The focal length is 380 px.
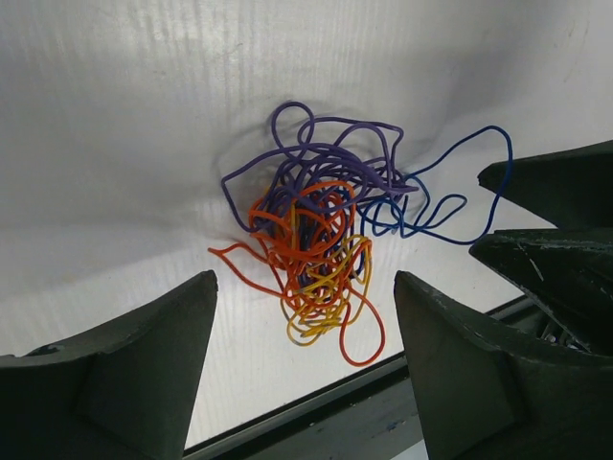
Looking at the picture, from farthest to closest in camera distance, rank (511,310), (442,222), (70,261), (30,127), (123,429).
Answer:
(511,310), (442,222), (70,261), (30,127), (123,429)

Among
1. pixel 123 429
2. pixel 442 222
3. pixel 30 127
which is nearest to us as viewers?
pixel 123 429

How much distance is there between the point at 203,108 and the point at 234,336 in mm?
119

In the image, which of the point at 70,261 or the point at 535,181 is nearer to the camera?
the point at 70,261

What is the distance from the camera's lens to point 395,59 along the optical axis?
16.8 cm

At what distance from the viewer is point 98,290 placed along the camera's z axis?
0.150m

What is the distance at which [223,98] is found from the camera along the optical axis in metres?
0.139

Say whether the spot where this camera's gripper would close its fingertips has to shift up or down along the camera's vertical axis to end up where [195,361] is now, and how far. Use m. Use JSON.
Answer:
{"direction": "down", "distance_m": 0.023}

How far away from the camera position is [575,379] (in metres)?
0.049

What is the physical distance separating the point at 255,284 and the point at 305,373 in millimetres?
96

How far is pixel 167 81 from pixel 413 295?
10.9 cm

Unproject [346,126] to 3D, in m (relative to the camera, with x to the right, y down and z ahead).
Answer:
(0.017, -0.050, 0.172)

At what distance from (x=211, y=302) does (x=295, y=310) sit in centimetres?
5.0

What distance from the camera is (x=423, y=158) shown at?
0.208 m

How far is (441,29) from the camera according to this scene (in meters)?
0.173

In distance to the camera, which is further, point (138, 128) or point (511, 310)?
point (511, 310)

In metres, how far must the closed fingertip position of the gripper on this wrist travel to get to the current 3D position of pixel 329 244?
0.018

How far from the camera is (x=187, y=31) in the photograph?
123 mm

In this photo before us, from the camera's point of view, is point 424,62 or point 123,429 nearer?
point 123,429

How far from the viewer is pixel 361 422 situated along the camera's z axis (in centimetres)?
32.3

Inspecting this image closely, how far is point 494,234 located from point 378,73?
0.282 ft

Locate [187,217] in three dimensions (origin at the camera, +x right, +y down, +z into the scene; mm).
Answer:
(-50, -8, 154)

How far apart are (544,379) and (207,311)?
10.6 centimetres

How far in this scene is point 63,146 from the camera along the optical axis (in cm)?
12.0

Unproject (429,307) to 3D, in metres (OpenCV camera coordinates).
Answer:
(0.034, 0.020, 0.106)

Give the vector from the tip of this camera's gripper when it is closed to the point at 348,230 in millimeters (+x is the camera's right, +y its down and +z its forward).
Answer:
(20, -20, 25)

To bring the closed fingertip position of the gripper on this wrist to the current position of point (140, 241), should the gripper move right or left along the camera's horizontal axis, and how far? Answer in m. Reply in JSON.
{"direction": "left", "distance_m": 0.065}
